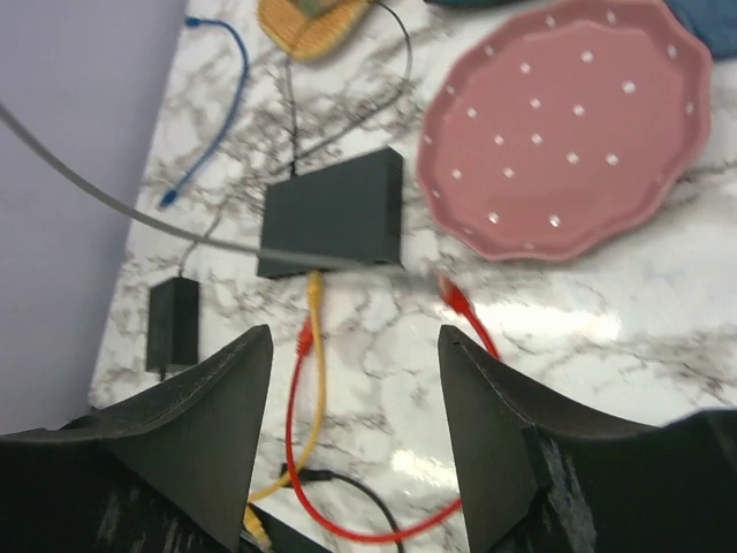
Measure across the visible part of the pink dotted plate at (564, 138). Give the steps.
Physical span ≈ 19.3 cm
Edges: (422, 130), (708, 130)
Span in pixels = 708 - 422 = 286 px
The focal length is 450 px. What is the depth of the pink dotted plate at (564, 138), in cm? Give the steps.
Distance from the camera = focal length * physical span / span in pixels = 450 * 19.3 / 286 = 30.4 cm
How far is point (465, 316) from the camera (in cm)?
33.3
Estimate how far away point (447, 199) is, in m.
0.356
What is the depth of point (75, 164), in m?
0.670
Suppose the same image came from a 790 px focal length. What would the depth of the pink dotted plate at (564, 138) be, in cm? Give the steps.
Distance from the camera = focal length * physical span / span in pixels = 790 * 19.3 / 286 = 53.3 cm
